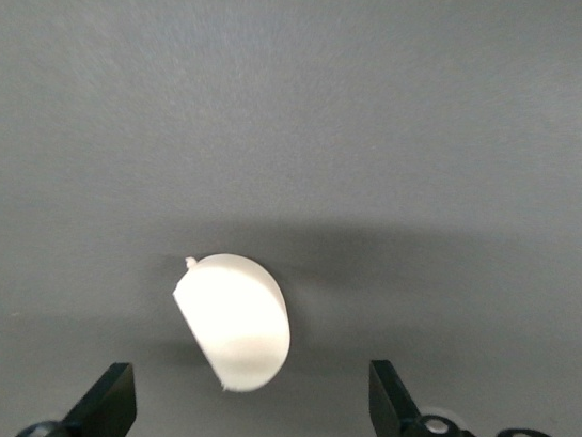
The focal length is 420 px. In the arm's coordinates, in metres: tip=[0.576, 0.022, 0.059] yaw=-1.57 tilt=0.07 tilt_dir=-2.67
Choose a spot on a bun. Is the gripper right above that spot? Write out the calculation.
Bun: at (238, 321)
Going straight down, the gripper lands at: (255, 355)
Gap right in the image ≈ -0.008 m
Gap up in the image ≈ 0.017 m
Image right, in the arm's axes = (cos(yaw), sin(yaw)) = (cos(-1.57), sin(-1.57)) = (0.001, -1.000)
Image up, in the arm's axes = (-sin(yaw), cos(yaw)) = (1.000, 0.001)
Move = gap right × image right + gap up × image up = -0.008 × (0.001, -1.000) + 0.017 × (1.000, 0.001) = (0.017, 0.008) m
Goal = tip + move = (0.576, 0.022) + (0.017, 0.008) = (0.593, 0.030) m
Length of the move = √(0.017² + 0.008²) = 0.019 m
Lined up (within 0.02 m)? 0.019 < 0.02, so yes
